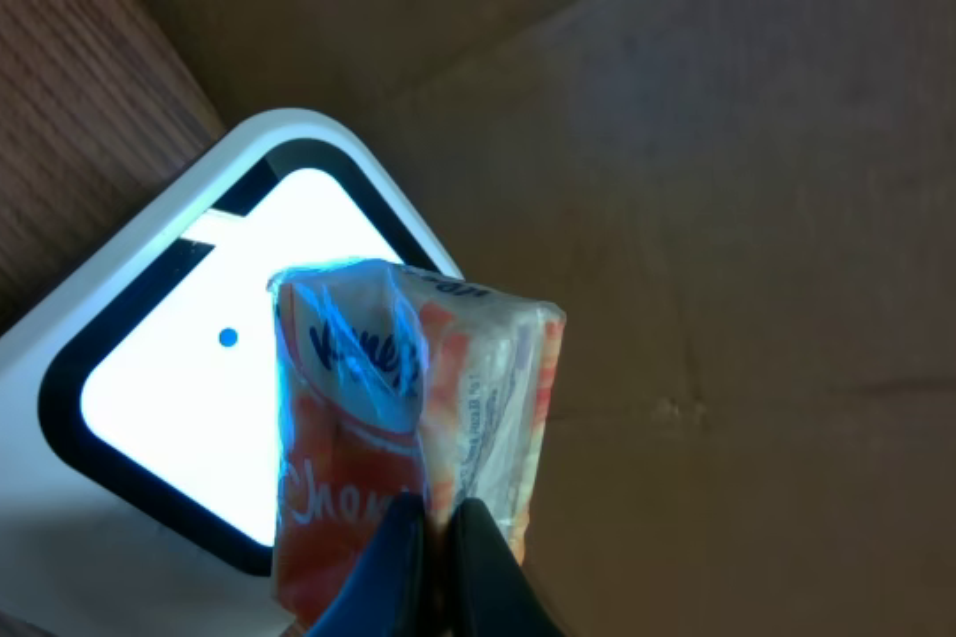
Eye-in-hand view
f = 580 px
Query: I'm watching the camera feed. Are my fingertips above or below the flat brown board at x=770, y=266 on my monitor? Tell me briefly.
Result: The fingertips appear below the flat brown board at x=770, y=266 in the picture.
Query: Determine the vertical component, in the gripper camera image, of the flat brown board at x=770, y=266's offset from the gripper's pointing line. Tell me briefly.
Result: Shift 13 millimeters up to line up.
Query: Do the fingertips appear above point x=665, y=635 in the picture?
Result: Yes.
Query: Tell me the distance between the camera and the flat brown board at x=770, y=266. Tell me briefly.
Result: It's 172 millimeters away.
